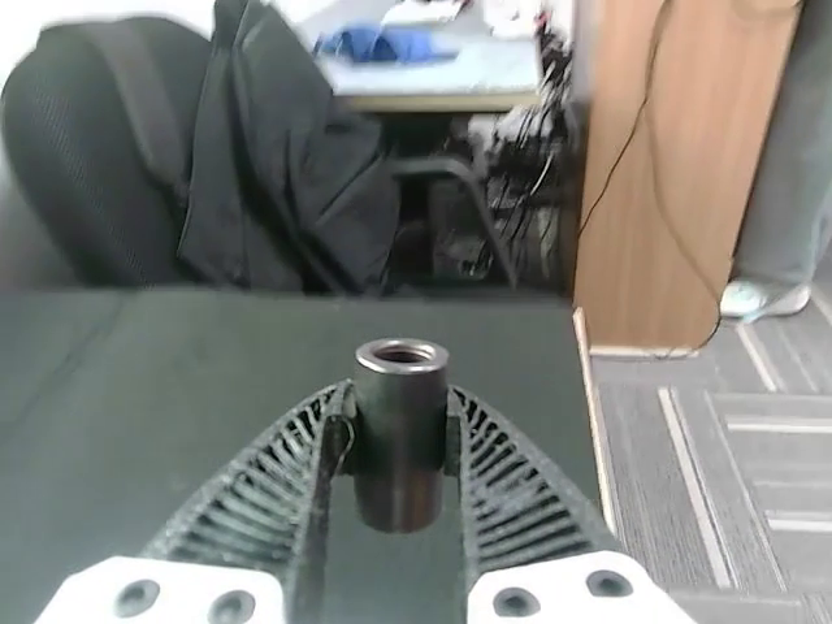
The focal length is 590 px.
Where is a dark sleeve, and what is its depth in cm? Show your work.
Position in the image: (401, 455)
Edge pixels: (387, 532), (407, 338)
Size in pixels = √((407 - 387)² + (532 - 338)²) = 195 px
True size ≈ 4.1 cm
Depth = focal length · true size / size in pixels = 590 · 4.1 / 195 = 12.4 cm
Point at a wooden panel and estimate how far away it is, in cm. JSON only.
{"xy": [676, 170], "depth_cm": 97.9}
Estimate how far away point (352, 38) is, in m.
0.91
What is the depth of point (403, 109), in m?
0.78
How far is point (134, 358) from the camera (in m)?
0.36
